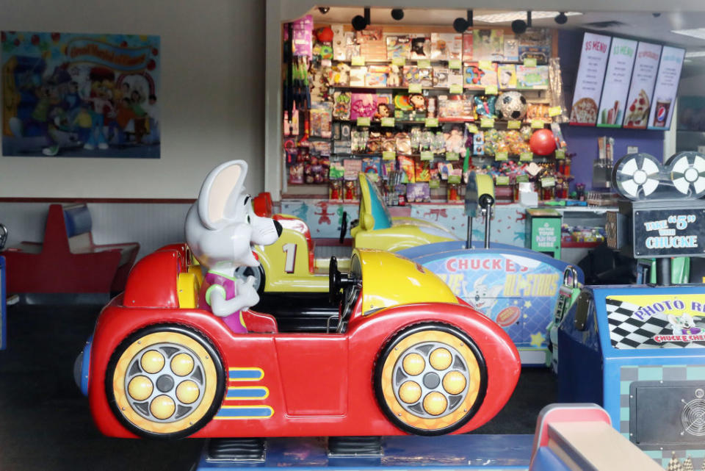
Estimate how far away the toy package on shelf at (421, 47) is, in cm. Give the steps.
Opposite edges: (420, 36), (420, 59)
True span ≈ 22.6 cm
Span in pixels = 59 − 36 = 23 px
Focal length ≈ 700 px
Depth = focal length × true span ÷ span in pixels = 700 × 22.6 ÷ 23 = 687.8 cm
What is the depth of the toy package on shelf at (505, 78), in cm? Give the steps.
Opposite edges: (505, 63), (505, 89)
True span ≈ 25.4 cm
Span in pixels = 89 − 63 = 26 px
Depth = focal length × true span ÷ span in pixels = 700 × 25.4 ÷ 26 = 683.8 cm
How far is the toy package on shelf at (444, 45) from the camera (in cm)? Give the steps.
Opposite edges: (430, 46), (462, 46)
True span ≈ 31.0 cm
Span in pixels = 462 − 430 = 32 px
Depth = focal length × true span ÷ span in pixels = 700 × 31.0 ÷ 32 = 678.1 cm
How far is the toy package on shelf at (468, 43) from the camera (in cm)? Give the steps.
Opposite edges: (468, 30), (467, 61)
True span ≈ 30.1 cm
Span in pixels = √((468 − 467)² + (61 − 30)²) = 31 px
Depth = focal length × true span ÷ span in pixels = 700 × 30.1 ÷ 31 = 679.7 cm
